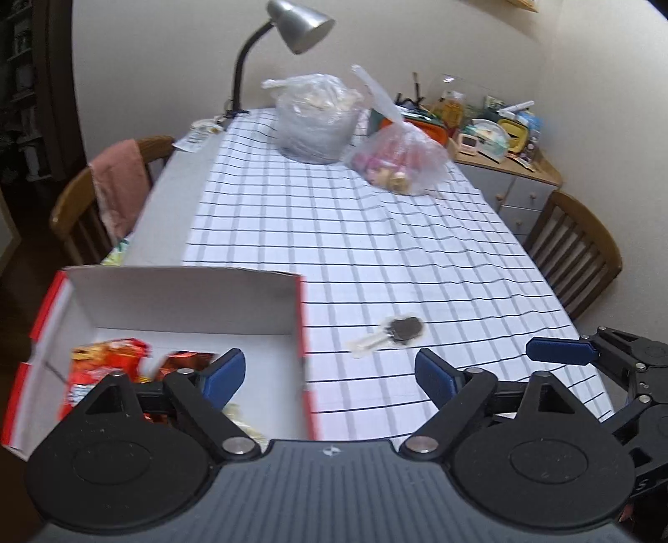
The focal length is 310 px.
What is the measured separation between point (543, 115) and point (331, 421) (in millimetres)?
1453

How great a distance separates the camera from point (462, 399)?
2.99 inches

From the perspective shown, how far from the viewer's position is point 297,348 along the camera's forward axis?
35.8 cm

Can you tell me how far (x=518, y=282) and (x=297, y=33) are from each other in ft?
2.388

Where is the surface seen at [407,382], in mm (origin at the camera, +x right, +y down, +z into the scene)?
(93, 127, 358)

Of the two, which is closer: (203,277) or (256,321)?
(203,277)

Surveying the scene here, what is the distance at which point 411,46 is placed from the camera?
0.837 m

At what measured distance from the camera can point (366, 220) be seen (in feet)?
1.884

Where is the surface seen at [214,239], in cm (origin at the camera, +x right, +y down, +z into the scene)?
(-18.7, -6.2, 47.6)

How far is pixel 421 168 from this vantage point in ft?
2.084

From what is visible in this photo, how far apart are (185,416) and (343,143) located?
71.9 cm

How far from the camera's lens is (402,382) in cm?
35.7

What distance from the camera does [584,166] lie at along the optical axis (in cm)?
85.9

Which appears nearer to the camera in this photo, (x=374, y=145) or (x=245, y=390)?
(x=245, y=390)

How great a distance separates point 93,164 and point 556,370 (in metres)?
1.029

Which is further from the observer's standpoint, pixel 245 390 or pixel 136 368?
pixel 245 390

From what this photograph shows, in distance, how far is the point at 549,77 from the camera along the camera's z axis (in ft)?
2.938
